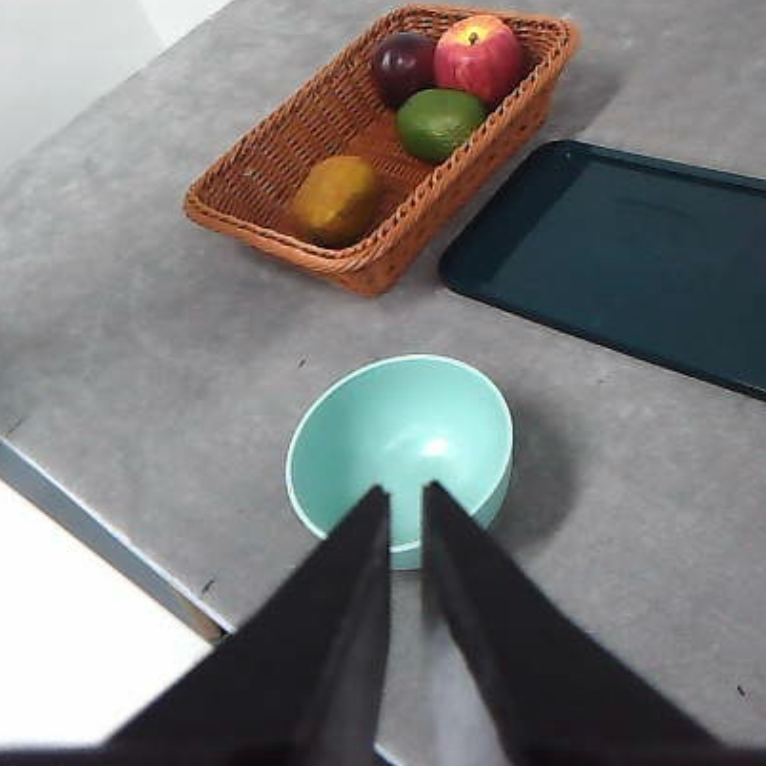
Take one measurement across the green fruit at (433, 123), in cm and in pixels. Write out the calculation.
True size: about 6.2 cm
Edge pixels: (406, 151), (465, 91)
Apparent size = sqrt((465 - 406)^2 + (151 - 91)^2) = 84 px
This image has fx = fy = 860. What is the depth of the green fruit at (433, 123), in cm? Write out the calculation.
Depth = focal length * true size / apparent size = 860 * 6.2 / 84 = 63.5 cm
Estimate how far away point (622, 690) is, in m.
0.073
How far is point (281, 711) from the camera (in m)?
0.070
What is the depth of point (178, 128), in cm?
83.9
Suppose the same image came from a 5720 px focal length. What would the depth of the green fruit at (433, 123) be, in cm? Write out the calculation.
Depth = focal length * true size / apparent size = 5720 * 6.2 / 84 = 422.2 cm
